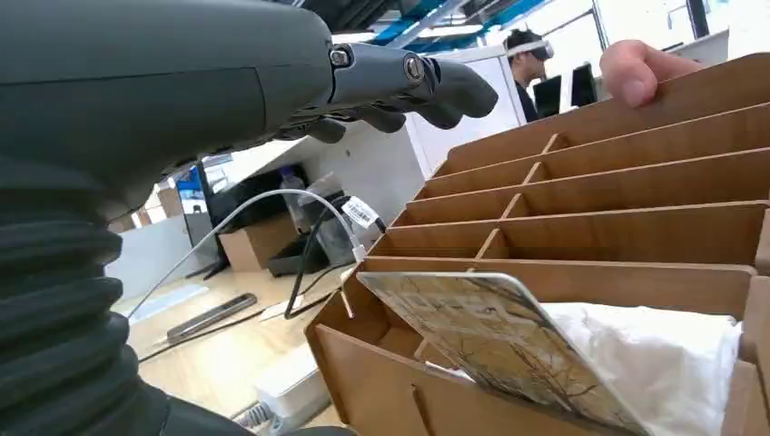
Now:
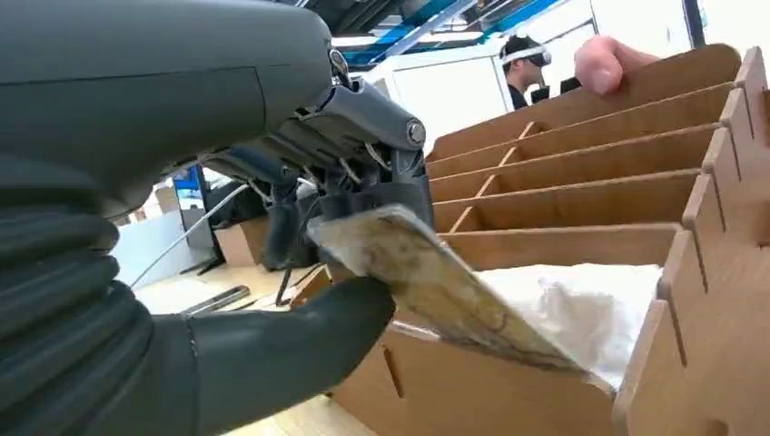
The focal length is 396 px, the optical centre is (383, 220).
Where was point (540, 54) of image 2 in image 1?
[543, 48]
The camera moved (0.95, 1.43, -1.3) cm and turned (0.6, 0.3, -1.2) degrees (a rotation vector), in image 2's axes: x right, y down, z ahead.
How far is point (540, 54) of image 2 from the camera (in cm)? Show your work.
Same point in image 1: (543, 48)
Lens distortion: small
With the camera's turn undone = (543, 48) rotated by (-0.6, -0.3, 1.2) degrees = (543, 57)
Shift in x = 543 - 540 = 3 px, too small to triangulate
Estimated depth: about 190.0 cm
